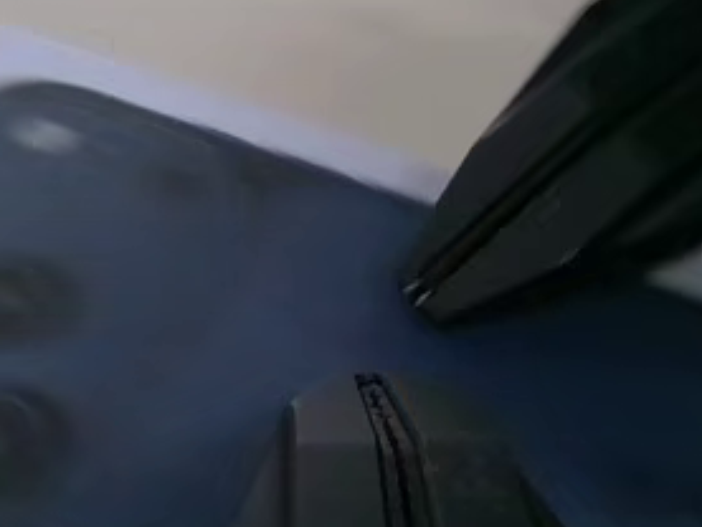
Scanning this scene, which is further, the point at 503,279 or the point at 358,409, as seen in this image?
the point at 503,279

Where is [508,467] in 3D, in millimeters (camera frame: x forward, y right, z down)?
(76, 12, 16)

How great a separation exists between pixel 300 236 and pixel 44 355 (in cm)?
3.6

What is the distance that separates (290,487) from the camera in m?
0.071

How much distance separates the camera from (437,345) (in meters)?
0.127

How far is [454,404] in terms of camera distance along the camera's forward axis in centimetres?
8.6

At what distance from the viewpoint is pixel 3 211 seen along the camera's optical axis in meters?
0.125

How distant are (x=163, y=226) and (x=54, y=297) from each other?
18 mm

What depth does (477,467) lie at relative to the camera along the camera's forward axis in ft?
0.246

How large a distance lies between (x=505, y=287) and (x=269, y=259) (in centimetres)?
2.9

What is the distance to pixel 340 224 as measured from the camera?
0.131m

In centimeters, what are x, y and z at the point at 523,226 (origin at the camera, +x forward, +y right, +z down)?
(12.4, 2.1, -0.4)

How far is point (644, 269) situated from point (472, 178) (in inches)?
0.95

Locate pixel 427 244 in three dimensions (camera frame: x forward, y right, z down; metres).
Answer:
(0.138, 0.010, -0.002)

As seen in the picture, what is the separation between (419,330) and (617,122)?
1.36 inches

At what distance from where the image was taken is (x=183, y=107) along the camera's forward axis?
147 mm

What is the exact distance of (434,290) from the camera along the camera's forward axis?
132mm

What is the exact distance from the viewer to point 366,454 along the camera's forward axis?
7.4 centimetres

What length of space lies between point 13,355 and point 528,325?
63mm

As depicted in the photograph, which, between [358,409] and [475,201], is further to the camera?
[475,201]
